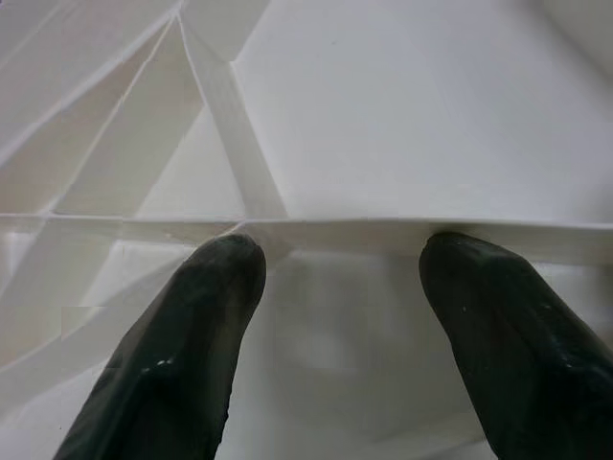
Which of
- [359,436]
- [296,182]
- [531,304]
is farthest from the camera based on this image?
[296,182]

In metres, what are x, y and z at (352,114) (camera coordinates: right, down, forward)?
(0.014, -0.039, 0.140)

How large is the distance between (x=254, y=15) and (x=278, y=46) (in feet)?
0.070

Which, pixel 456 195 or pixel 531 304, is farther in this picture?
pixel 456 195

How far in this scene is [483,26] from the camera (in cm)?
12.7

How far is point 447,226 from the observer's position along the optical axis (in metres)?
0.106

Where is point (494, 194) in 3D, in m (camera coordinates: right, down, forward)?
(0.049, -0.008, 0.107)

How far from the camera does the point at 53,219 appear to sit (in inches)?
6.49

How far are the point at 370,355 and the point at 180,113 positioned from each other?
0.410 feet

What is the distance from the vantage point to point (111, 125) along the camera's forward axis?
16.3cm

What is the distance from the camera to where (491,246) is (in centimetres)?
7.9

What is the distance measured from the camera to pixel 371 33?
0.483 ft

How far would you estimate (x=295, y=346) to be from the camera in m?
0.119

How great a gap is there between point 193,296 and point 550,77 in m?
0.114

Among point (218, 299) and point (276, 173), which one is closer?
point (218, 299)

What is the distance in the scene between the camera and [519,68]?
0.118 m

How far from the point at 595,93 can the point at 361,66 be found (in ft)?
0.242

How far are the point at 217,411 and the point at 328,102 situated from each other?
0.372 feet

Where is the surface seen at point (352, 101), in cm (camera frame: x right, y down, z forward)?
(1.4, -4.4, 14.2)

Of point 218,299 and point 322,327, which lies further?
point 322,327

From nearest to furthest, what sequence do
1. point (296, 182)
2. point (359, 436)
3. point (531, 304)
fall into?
1. point (531, 304)
2. point (359, 436)
3. point (296, 182)

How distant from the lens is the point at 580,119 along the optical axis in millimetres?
106
